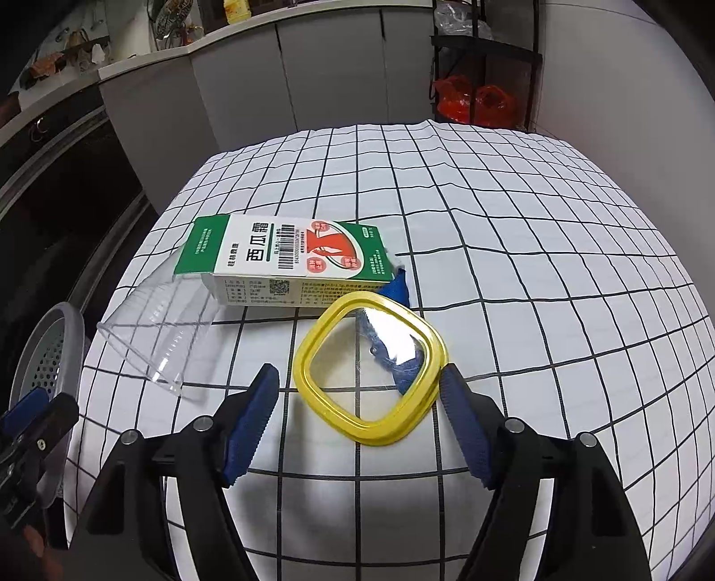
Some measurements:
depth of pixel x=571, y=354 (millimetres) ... 132
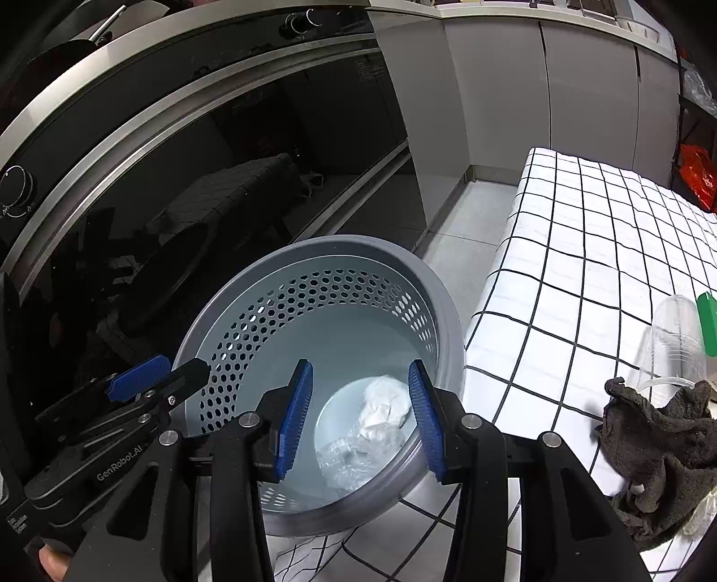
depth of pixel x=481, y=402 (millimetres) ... 152
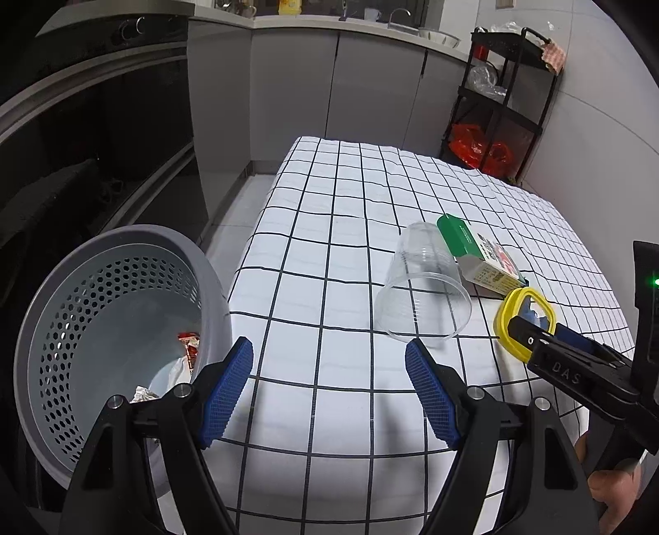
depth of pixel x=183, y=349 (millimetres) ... 352
